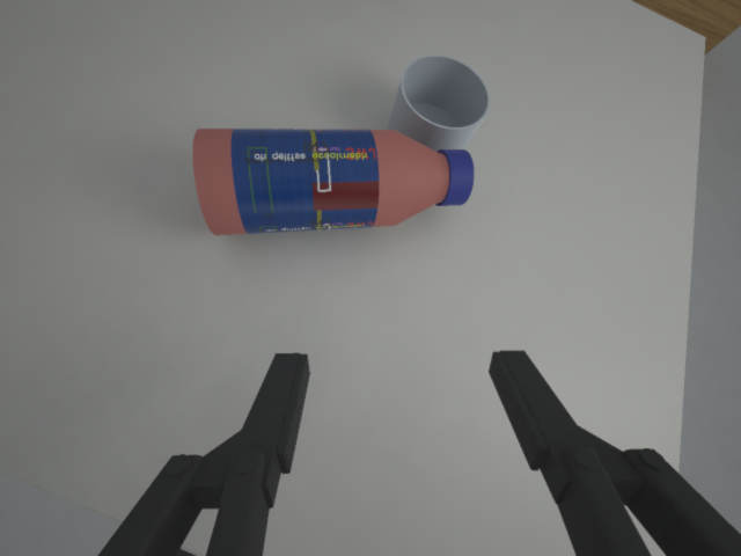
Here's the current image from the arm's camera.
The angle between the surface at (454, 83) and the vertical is 0 deg.
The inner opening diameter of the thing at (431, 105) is 0.050 m.
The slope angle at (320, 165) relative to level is 16 deg.
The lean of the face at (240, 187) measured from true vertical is 54 deg.
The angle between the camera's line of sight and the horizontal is 70 deg.
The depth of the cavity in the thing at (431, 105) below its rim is 0.034 m.
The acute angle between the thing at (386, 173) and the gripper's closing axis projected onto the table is 7 deg.
